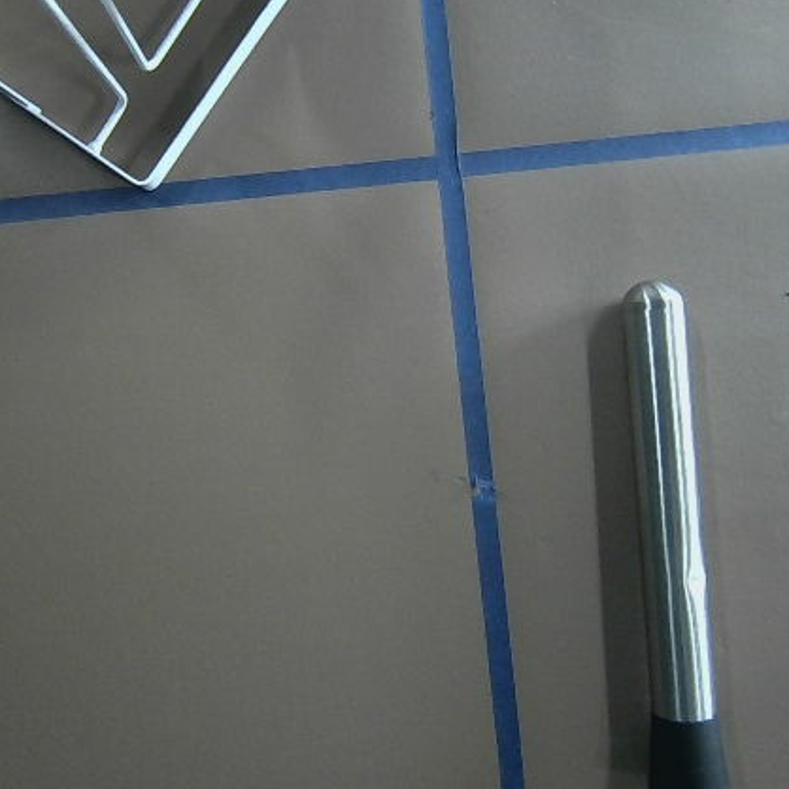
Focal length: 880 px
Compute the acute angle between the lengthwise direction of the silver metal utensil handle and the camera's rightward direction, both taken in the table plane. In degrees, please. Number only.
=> 86
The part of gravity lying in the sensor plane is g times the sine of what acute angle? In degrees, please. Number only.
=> 5
